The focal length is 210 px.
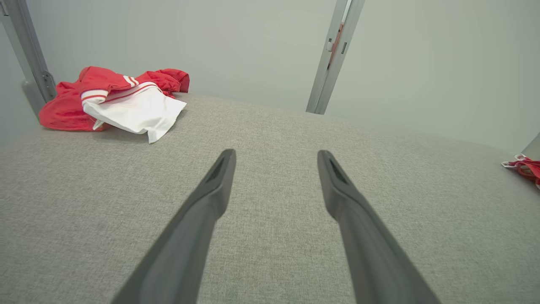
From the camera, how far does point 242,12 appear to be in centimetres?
62.3

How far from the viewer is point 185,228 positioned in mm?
66

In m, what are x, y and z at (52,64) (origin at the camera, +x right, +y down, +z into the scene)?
(-0.805, -0.296, 0.715)

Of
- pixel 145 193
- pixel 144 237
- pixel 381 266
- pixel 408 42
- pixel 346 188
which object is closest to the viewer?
pixel 381 266

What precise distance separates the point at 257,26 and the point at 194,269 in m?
0.711

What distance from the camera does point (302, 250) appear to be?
0.196 metres

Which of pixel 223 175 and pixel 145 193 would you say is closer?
pixel 223 175

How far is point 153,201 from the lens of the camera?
0.211m

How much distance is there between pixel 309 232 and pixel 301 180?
7.0 centimetres

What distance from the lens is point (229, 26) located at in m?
0.644

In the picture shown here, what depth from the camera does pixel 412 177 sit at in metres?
0.314

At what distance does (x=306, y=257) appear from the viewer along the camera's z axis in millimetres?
191

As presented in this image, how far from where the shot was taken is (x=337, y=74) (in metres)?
0.718

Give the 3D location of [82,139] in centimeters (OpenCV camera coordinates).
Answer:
(-25.7, -0.6, 27.3)

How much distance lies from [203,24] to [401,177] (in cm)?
68.1

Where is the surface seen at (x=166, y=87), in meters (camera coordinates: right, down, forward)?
(-0.198, -0.111, 0.392)

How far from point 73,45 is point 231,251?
0.926m

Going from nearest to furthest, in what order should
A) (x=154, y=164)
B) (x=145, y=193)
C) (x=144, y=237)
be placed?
(x=144, y=237) < (x=145, y=193) < (x=154, y=164)

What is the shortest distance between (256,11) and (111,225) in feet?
2.157

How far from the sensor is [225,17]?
2.067 ft

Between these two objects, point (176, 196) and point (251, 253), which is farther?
point (176, 196)

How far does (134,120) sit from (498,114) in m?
1.208

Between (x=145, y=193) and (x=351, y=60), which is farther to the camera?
(x=351, y=60)
